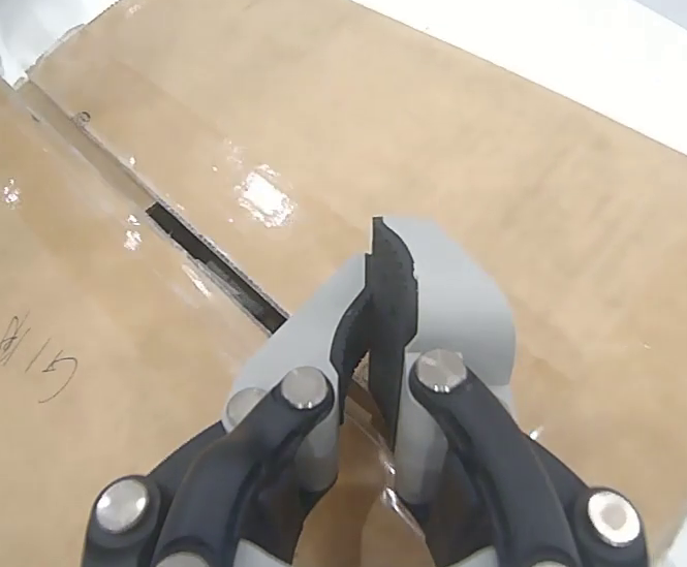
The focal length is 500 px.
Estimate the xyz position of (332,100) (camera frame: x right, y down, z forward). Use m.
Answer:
(-0.006, -0.068, 0.183)

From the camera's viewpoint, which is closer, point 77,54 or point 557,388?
point 557,388

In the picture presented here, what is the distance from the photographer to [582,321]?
129mm

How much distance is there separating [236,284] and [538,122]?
0.376ft

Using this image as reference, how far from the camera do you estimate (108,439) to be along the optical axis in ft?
0.49

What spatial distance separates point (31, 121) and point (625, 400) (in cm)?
24.7

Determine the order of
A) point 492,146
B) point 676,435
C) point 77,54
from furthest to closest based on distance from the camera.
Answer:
point 77,54 > point 492,146 > point 676,435

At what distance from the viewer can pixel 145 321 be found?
0.531 ft

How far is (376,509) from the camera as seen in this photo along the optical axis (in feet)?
0.39

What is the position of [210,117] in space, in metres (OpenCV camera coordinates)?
(-0.054, -0.064, 0.192)

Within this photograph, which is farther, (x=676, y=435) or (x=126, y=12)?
(x=126, y=12)

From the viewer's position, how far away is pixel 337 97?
0.601 feet

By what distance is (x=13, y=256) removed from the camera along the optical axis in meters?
0.19

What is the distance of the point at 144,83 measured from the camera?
209 mm

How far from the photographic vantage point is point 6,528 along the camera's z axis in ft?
0.48

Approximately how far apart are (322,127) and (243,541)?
143 mm

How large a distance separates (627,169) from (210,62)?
167 mm

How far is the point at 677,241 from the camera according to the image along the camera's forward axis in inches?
5.24

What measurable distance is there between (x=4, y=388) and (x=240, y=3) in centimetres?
18.2

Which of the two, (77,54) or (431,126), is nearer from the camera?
(431,126)

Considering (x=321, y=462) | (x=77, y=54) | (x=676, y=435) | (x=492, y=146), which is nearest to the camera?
(x=321, y=462)

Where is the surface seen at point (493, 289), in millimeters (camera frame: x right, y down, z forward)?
(28, 2, 96)
